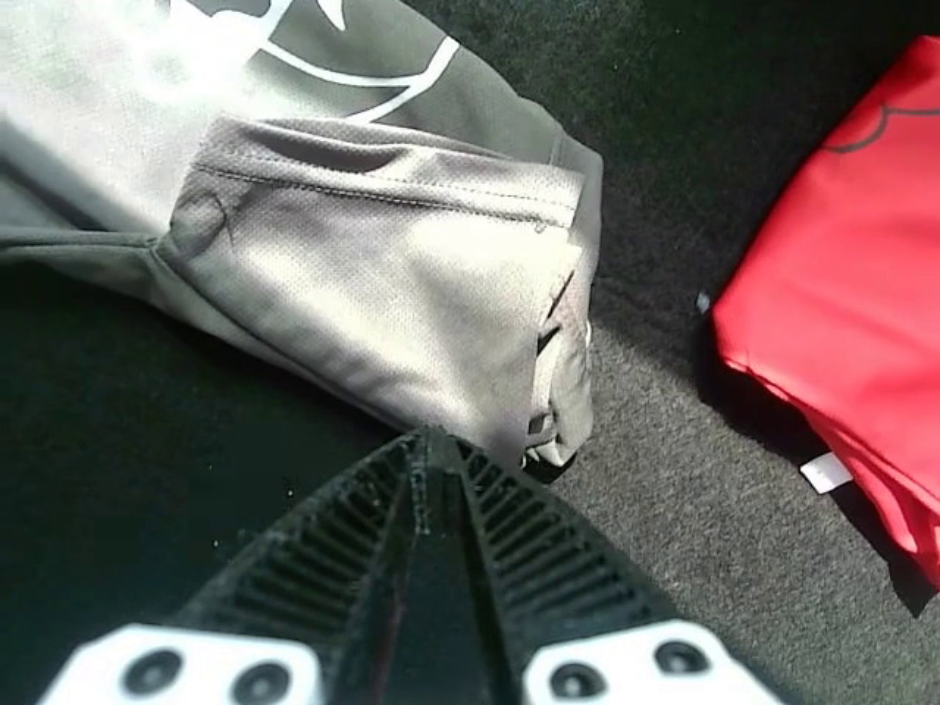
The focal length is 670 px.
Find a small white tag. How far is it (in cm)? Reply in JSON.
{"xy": [826, 470], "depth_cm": 27.0}
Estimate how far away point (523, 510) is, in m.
0.108
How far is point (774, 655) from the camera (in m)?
0.276
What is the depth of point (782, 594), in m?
0.274
